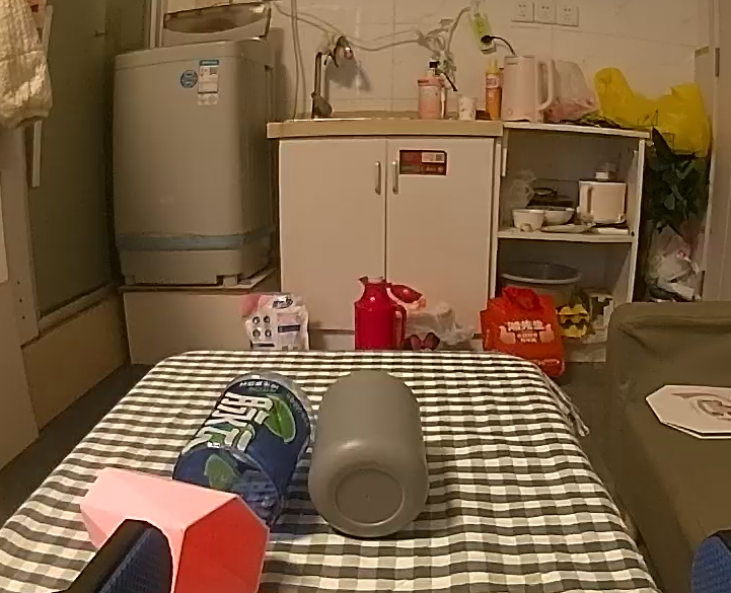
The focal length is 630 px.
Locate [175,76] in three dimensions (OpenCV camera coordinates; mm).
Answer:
(-617, -706, 1860)

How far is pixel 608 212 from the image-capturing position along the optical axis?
203.3 centimetres

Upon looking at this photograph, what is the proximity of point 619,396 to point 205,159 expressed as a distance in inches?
57.23

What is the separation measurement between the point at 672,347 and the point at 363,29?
1.746 metres

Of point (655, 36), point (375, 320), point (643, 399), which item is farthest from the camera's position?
point (655, 36)

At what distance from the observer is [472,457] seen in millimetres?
435

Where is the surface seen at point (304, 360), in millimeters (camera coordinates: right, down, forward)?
(-64, 66, 647)

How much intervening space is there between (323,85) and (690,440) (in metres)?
1.907

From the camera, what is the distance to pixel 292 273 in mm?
2086

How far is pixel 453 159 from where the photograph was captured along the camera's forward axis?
1.934 m

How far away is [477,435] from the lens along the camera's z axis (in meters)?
0.471

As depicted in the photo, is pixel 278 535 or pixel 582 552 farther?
pixel 278 535

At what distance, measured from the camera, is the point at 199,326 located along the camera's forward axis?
6.761 ft

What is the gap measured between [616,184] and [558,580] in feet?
6.425

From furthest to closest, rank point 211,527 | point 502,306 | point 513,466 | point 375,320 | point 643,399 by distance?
point 502,306 > point 375,320 > point 643,399 > point 513,466 > point 211,527

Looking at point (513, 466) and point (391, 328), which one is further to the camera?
point (391, 328)

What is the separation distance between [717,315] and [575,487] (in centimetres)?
83.0

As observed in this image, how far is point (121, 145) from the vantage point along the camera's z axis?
6.401 feet

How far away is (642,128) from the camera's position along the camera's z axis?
1940 mm

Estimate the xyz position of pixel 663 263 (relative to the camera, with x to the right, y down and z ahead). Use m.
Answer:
(1.099, -0.139, 2.139)

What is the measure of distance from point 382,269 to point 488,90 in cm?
73.0

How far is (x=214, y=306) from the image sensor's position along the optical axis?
2034 millimetres

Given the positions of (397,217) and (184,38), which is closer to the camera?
(397,217)
